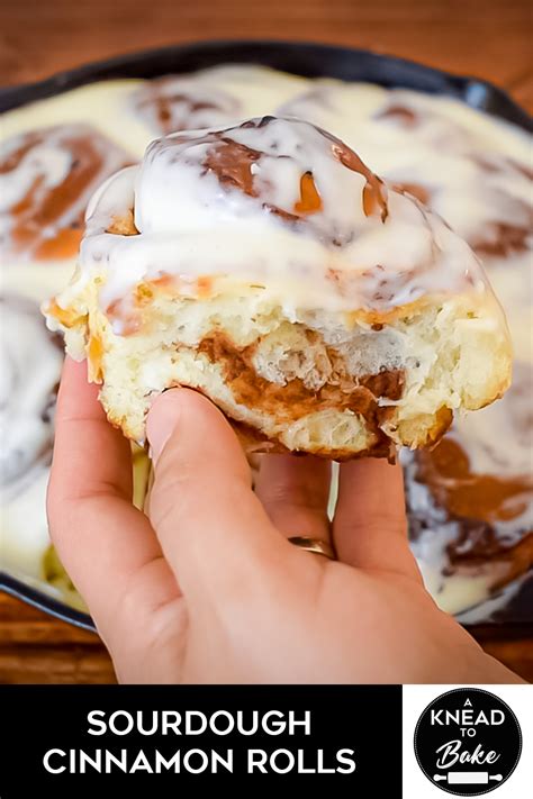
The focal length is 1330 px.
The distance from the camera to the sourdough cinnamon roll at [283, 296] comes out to 25.9 centimetres.
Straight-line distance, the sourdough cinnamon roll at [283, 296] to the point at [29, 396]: 13.1 centimetres.
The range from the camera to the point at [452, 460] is 36.4 centimetres.
